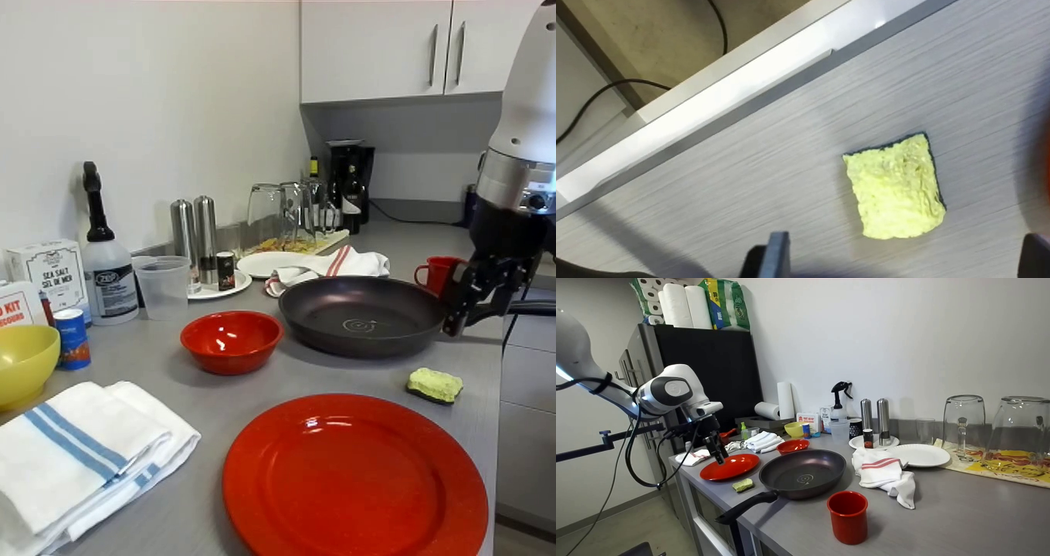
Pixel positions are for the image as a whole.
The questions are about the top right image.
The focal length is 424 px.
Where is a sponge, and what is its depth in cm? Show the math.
Location: (897, 188)
Opposite edges: (883, 145), (909, 237)
Apparent size = √((909 - 883)² + (237 - 145)²) = 96 px
True size ≈ 6.4 cm
Depth = focal length · true size / apparent size = 424 · 6.4 / 96 = 28.3 cm
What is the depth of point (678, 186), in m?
0.307
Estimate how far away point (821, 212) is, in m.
0.306
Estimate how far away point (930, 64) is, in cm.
23.9
